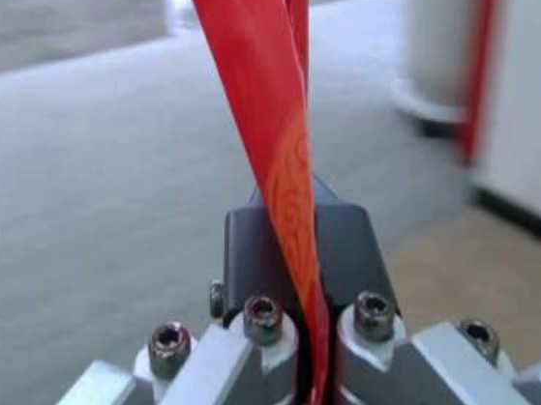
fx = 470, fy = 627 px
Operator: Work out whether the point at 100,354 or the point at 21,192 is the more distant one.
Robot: the point at 21,192
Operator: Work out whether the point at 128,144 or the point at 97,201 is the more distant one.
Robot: the point at 128,144
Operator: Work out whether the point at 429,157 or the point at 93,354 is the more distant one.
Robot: the point at 429,157
